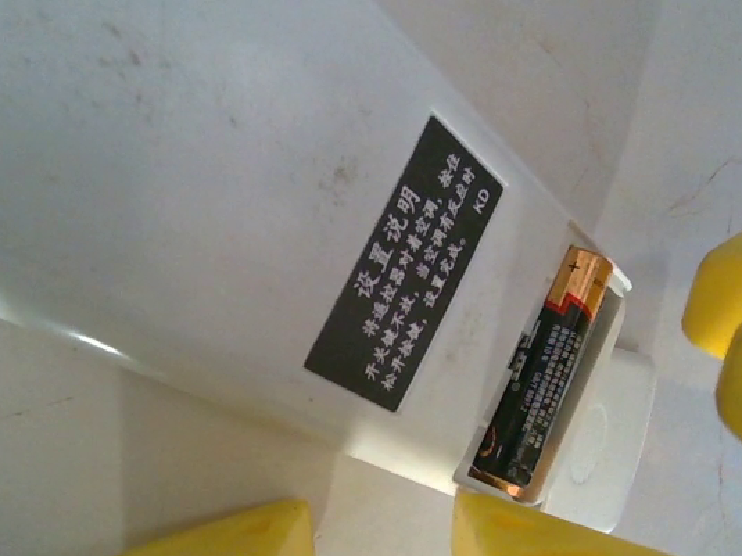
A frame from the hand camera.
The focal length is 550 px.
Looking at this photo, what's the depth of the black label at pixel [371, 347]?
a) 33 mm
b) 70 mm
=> b
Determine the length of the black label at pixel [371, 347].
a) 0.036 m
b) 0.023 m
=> a
